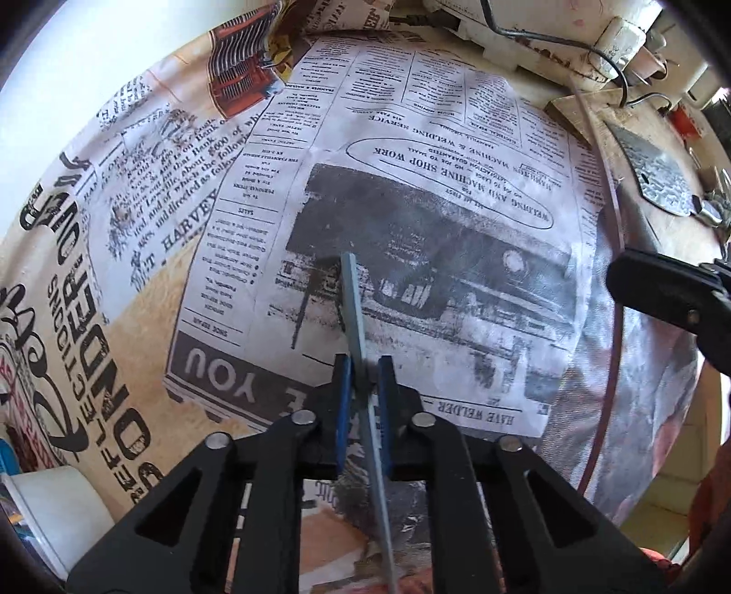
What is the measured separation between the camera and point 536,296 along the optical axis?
13.7 cm

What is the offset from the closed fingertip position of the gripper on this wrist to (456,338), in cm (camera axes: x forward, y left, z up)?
(0.1, -4.4, 1.3)

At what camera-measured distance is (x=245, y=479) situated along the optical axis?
61 mm

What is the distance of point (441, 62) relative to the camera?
0.579 feet

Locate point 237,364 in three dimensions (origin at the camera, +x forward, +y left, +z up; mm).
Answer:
(126, 63, -35)

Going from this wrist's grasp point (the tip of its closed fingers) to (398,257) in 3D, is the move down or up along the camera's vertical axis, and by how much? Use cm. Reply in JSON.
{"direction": "up", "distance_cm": 5.3}

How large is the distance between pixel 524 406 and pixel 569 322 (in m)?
0.06

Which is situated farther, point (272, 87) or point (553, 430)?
point (272, 87)

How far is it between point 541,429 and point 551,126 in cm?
22.3

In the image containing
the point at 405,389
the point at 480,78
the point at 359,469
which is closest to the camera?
the point at 405,389

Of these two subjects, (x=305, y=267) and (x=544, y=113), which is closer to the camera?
(x=305, y=267)

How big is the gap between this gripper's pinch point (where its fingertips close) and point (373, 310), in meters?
0.03

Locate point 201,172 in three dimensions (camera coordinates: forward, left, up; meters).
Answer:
(0.146, 0.106, 0.079)

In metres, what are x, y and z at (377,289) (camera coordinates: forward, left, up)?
(0.133, -0.005, 0.002)

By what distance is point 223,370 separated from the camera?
4.91 inches

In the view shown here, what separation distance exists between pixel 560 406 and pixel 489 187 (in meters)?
0.14

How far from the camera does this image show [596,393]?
0.13 m

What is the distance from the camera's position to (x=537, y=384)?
12.8cm

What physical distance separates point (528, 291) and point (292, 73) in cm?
23.1

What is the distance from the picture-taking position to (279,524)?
1.59 inches

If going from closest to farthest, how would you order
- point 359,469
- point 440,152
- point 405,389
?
1. point 405,389
2. point 359,469
3. point 440,152

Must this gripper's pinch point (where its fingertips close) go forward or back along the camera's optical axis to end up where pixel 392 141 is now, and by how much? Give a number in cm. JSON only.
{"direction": "forward", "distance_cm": 2.1}

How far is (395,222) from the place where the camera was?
0.460 feet

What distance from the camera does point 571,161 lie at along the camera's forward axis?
156 millimetres

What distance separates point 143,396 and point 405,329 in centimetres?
15.7

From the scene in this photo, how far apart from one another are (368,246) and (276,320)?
0.06 metres

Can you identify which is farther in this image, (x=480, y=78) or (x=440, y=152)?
(x=480, y=78)
